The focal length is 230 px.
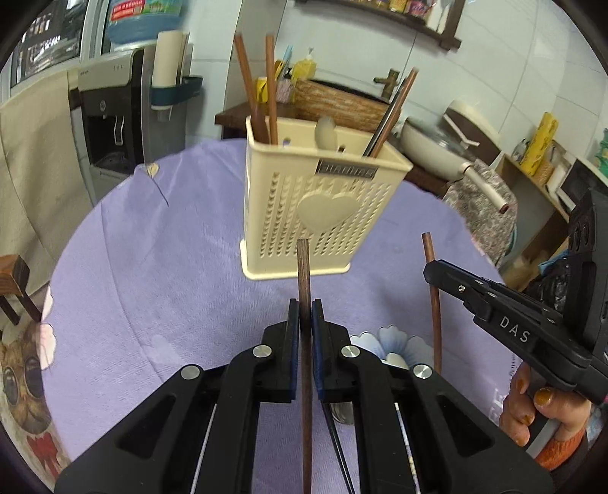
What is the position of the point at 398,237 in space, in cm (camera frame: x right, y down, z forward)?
(15.8, -1.4, 36.8)

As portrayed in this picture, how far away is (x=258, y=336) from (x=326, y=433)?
11.5 cm

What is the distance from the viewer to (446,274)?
150 millimetres

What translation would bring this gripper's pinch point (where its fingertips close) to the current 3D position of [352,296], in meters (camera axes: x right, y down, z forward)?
(0.057, 0.025, 0.139)

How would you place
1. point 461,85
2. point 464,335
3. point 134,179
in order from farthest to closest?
point 461,85
point 134,179
point 464,335

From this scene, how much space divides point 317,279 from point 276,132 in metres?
0.169

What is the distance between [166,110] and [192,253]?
1.817 feet

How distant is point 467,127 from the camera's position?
665 mm

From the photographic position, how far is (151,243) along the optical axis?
9.74 inches

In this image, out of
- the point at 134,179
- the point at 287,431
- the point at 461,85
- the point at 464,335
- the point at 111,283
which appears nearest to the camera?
the point at 287,431

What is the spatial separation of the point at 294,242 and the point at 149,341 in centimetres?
17.7

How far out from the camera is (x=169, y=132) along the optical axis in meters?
0.656

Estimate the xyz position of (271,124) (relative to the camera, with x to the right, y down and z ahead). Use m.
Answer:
(-0.029, -0.108, 0.188)

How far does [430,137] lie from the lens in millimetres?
575

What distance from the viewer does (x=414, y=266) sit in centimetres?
32.8

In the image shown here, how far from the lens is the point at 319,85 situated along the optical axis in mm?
580

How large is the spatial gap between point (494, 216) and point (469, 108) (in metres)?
0.455

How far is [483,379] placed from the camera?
20.2 centimetres

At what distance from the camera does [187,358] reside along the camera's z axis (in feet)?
0.576

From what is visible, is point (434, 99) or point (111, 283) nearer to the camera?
point (111, 283)

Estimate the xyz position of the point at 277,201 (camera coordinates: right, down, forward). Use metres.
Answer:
(-0.021, -0.035, 0.183)

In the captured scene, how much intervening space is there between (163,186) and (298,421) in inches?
14.62

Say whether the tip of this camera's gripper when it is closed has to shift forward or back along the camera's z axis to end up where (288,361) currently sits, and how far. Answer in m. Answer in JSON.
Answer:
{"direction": "back", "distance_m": 0.058}

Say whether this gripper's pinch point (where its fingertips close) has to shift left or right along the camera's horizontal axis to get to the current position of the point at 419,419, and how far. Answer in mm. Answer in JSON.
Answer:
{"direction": "right", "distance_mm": 32}

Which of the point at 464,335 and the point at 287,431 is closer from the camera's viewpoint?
the point at 287,431

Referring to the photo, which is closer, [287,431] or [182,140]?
[287,431]

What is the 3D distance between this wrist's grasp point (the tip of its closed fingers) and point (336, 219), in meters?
0.107
